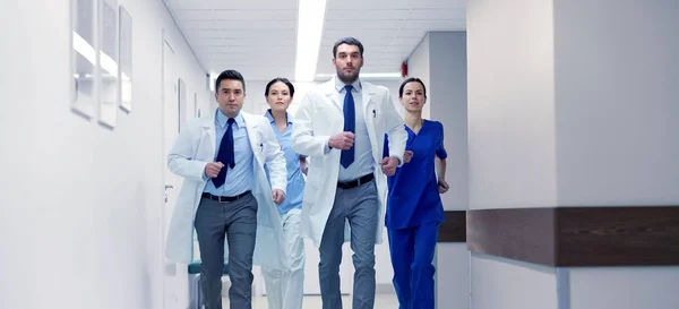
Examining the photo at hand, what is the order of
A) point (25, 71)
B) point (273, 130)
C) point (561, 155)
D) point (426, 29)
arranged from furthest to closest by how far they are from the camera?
point (426, 29) → point (273, 130) → point (561, 155) → point (25, 71)

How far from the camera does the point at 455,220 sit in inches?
314

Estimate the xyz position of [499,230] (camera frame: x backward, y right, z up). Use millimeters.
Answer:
(-4676, 881, -417)

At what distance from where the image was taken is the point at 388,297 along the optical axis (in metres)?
10.1

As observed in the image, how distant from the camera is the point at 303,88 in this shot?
451 inches

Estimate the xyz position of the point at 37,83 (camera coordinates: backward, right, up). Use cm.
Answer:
(-334, -119, 28)

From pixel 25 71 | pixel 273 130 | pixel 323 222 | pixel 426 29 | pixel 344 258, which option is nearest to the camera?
pixel 25 71

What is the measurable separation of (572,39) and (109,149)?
8.22 ft

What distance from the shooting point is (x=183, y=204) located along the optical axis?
5035 mm

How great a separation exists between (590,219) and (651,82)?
67 centimetres

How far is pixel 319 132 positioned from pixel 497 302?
1383 millimetres

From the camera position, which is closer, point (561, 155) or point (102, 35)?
point (561, 155)

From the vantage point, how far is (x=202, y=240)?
4.95 metres

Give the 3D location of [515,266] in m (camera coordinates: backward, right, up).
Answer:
(-4.41, 0.91, -0.58)

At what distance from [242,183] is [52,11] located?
1702mm

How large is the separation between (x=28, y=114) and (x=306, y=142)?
1594 mm

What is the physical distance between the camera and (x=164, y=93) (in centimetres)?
694

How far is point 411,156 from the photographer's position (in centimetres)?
523

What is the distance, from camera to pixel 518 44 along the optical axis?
14.3ft

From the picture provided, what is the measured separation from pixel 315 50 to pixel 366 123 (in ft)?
15.3

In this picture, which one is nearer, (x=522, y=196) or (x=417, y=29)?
(x=522, y=196)

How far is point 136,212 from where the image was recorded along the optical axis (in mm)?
5492

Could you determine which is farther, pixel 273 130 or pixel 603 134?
pixel 273 130
